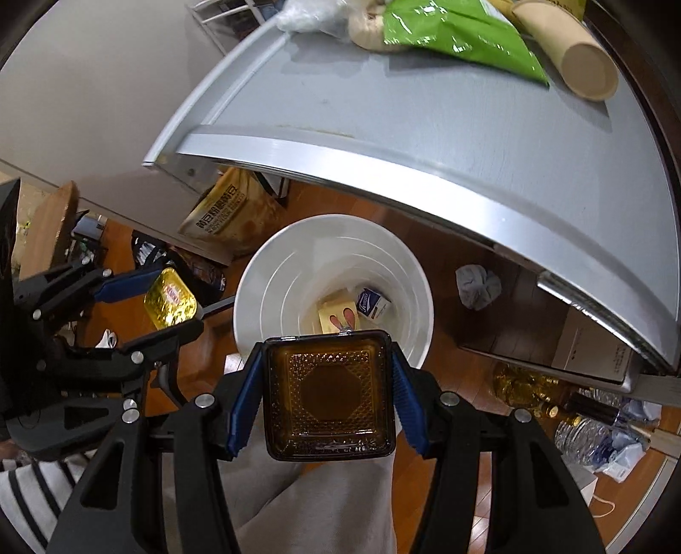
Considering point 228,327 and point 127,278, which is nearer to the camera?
point 127,278

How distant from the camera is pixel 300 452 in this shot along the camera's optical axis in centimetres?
9.2

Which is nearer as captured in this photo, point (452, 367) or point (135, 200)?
point (135, 200)

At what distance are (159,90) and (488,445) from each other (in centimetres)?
76.8

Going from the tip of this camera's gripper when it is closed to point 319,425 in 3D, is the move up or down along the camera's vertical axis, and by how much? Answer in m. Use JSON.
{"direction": "down", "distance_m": 0.020}

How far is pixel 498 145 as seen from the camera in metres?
0.092

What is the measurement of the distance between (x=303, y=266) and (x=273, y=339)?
350mm

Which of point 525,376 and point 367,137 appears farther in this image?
point 525,376

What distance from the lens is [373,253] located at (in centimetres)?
40.4

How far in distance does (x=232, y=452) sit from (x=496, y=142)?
16.3cm

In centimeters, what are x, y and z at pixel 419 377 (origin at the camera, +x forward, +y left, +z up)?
(8.7, -3.3, -3.3)

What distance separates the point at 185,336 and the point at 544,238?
185 millimetres

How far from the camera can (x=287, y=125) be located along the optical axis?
126 millimetres

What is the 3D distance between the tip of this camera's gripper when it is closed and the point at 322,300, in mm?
417

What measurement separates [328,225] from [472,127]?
0.914ft

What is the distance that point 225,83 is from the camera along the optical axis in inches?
5.72

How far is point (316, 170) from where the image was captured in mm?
107

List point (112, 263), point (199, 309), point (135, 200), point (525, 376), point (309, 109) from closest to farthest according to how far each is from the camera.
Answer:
point (309, 109)
point (199, 309)
point (135, 200)
point (525, 376)
point (112, 263)

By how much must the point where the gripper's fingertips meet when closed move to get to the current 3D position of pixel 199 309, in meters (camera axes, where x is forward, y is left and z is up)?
(0.015, 0.078, 0.023)

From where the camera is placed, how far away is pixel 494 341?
0.665 metres

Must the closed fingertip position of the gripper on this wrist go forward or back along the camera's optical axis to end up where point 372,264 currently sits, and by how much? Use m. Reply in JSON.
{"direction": "forward", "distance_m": 0.322}

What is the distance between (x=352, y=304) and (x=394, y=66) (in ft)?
1.440

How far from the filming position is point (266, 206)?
32.51 inches

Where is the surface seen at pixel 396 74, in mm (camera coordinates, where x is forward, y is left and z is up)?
(114, -41, 127)

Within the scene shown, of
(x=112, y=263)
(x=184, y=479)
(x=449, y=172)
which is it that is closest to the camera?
(x=184, y=479)

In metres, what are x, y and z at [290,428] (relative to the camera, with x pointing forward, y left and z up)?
(0.097, 0.015, -0.058)

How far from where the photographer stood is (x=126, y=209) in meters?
0.488
